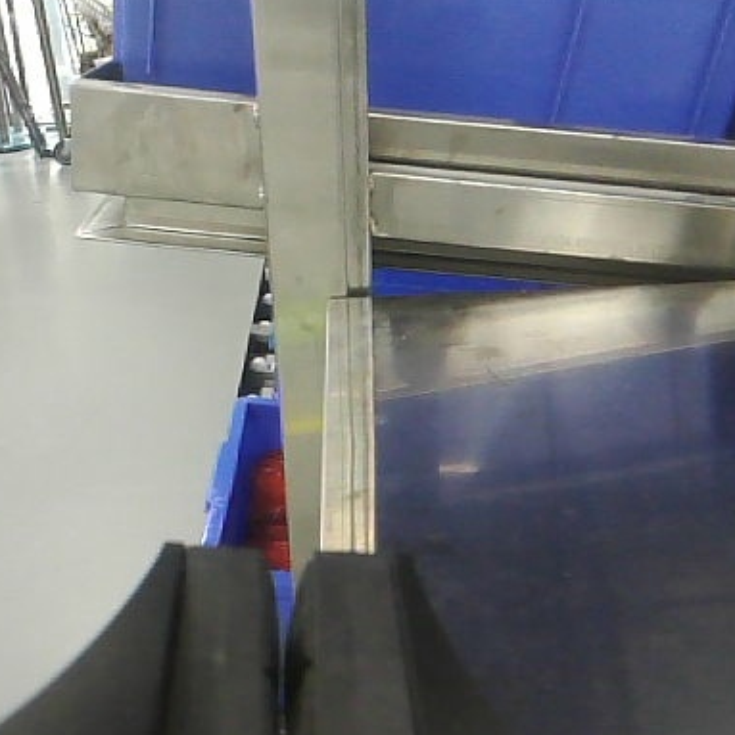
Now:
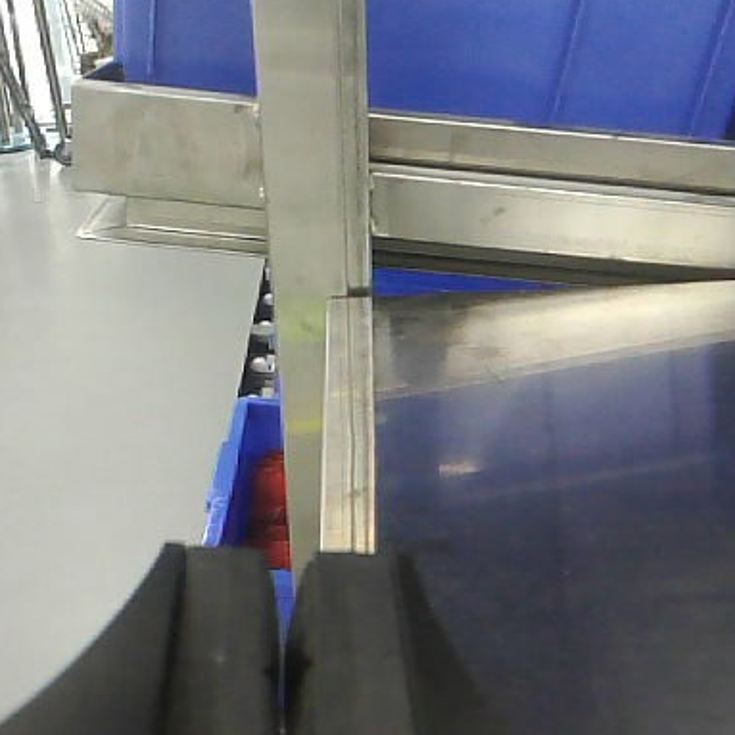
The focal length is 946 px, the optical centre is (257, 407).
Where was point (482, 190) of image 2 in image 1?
[483, 190]
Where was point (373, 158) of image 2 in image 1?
[373, 158]
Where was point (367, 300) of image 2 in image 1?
[367, 300]
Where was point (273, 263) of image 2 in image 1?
[273, 263]
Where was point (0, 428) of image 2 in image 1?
[0, 429]
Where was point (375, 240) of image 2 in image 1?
[375, 240]
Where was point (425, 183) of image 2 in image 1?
[425, 183]
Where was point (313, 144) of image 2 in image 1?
[313, 144]
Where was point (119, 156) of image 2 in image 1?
[119, 156]
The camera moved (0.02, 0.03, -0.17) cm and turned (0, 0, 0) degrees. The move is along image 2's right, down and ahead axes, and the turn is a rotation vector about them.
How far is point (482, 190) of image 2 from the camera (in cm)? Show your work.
Same point in image 1: (483, 190)
Lens distortion: small
Without the rotation = (483, 190) rotated by (0, 0, 0) degrees = (483, 190)
Shift in x = 483 - 482 = 1 px, too small to triangulate
Depth: about 58.6 cm
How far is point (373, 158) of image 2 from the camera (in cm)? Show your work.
Same point in image 1: (373, 158)
Lens distortion: small
Without the rotation = (373, 158) rotated by (0, 0, 0) degrees = (373, 158)
Shift in x = 373 - 373 = 0 px, too small to triangulate
Depth: about 61.7 cm
